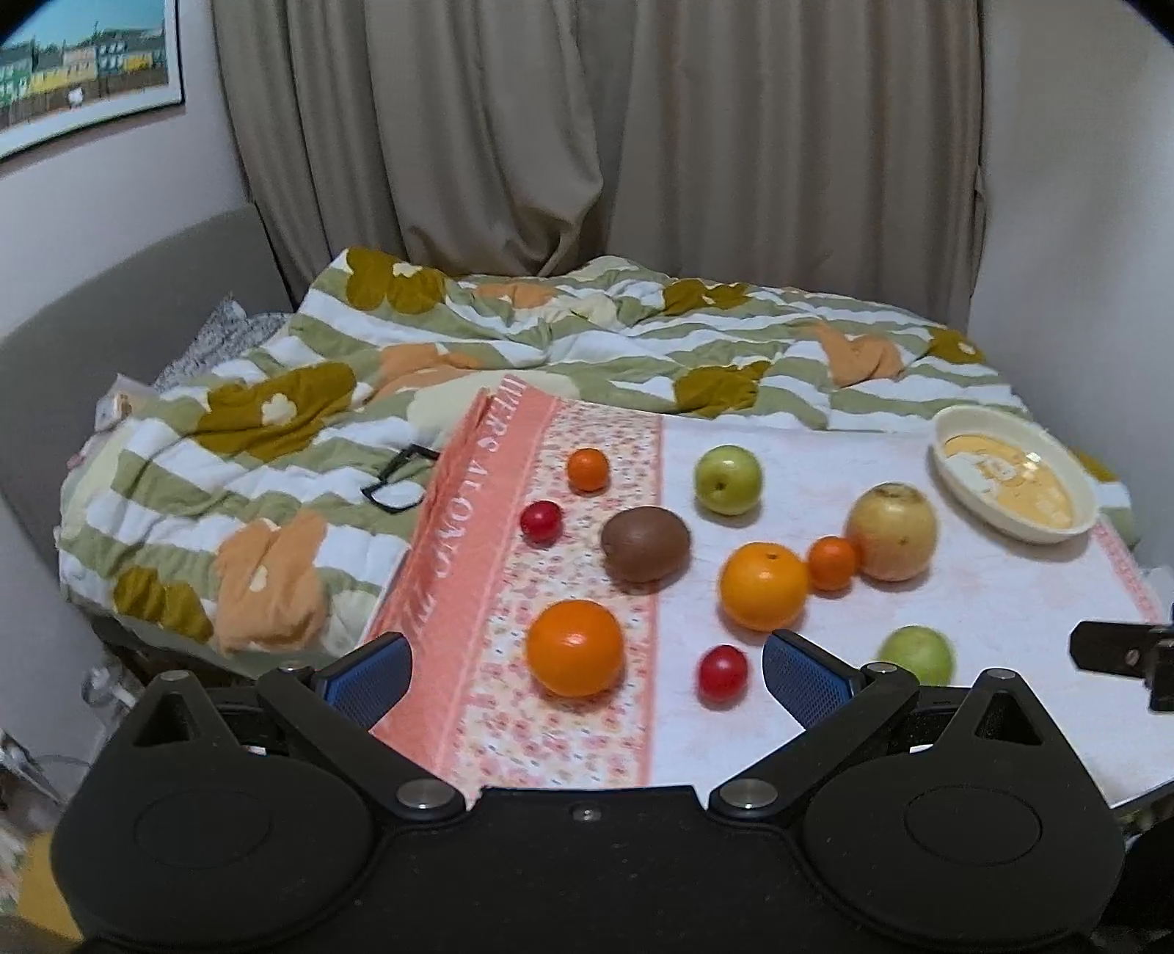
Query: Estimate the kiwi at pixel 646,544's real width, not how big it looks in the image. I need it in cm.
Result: My estimate is 6.0 centimeters.
